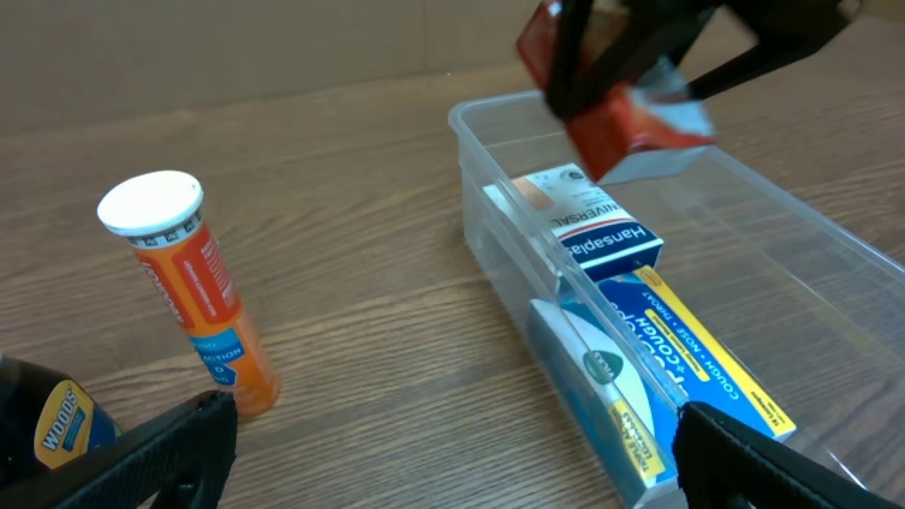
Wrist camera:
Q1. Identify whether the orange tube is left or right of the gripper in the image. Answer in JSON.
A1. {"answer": "left"}

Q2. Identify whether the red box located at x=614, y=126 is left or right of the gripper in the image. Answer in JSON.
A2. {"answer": "right"}

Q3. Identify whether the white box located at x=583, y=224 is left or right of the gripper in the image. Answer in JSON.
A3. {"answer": "right"}

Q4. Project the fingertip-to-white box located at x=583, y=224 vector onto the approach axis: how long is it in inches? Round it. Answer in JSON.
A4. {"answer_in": 8}

